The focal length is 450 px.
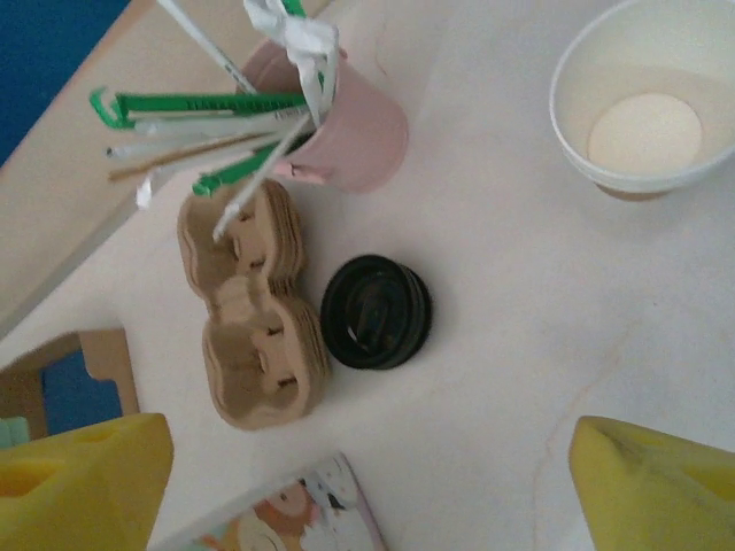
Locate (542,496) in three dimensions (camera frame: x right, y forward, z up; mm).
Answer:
(128, 323, -159)

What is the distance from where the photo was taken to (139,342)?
551 mm

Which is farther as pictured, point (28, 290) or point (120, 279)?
point (28, 290)

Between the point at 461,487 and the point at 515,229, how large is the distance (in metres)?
0.20

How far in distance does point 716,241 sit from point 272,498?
1.121ft

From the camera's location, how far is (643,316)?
299 millimetres

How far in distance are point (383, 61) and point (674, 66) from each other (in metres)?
0.24

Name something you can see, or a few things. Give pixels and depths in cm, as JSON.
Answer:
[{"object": "paper cup", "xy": [642, 116], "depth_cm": 27.6}, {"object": "pink cup", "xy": [350, 144], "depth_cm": 32.7}]

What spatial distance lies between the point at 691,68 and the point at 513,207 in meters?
0.14

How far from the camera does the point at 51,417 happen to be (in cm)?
62.6

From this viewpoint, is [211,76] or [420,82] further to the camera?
[211,76]

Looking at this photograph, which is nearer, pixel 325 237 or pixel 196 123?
pixel 196 123

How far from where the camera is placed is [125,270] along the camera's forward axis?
1.874 feet

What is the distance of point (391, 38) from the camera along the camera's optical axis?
40.4 cm

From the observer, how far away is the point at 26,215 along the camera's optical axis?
55.6 cm

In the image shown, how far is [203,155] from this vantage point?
0.29 meters

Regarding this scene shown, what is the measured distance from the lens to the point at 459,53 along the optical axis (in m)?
0.37

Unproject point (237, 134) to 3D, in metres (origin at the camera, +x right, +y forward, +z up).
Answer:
(-0.086, 0.303, 0.095)
